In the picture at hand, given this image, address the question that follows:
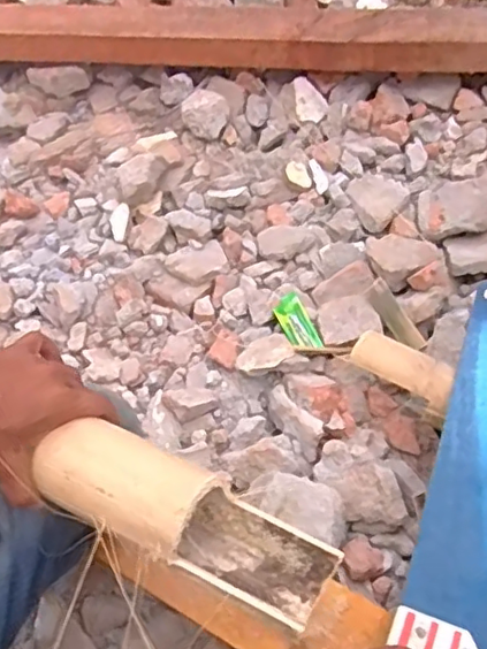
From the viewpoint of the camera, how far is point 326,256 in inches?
37.88

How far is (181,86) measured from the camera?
115.6 cm

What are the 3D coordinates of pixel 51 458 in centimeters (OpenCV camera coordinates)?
(-14.0, 9.8, 50.4)

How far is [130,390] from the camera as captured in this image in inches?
34.01

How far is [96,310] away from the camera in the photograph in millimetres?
933

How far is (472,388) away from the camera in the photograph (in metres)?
0.72

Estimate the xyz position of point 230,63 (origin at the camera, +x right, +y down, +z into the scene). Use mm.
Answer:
(-19, -414, 1125)

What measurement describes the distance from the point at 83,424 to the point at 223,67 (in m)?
0.79

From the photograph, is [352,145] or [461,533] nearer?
[461,533]

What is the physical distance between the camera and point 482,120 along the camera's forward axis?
1.05 m

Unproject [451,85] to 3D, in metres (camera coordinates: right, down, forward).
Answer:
(0.324, -0.370, 1.076)

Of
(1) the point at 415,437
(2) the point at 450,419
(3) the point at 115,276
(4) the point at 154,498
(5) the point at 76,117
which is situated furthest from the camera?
(5) the point at 76,117

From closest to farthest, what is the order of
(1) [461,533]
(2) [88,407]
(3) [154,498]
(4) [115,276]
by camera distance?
(3) [154,498], (2) [88,407], (1) [461,533], (4) [115,276]

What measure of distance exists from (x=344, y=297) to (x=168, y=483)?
0.47 meters

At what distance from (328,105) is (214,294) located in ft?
1.31

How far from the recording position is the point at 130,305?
0.94 m

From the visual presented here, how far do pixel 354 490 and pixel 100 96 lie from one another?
31.70 inches

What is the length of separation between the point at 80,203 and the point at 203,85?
0.30 m

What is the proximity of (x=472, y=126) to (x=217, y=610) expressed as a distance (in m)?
0.80

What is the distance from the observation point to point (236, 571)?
0.50 meters

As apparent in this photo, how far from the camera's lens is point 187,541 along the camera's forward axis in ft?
1.67

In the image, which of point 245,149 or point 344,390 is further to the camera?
point 245,149

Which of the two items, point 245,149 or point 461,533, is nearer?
point 461,533
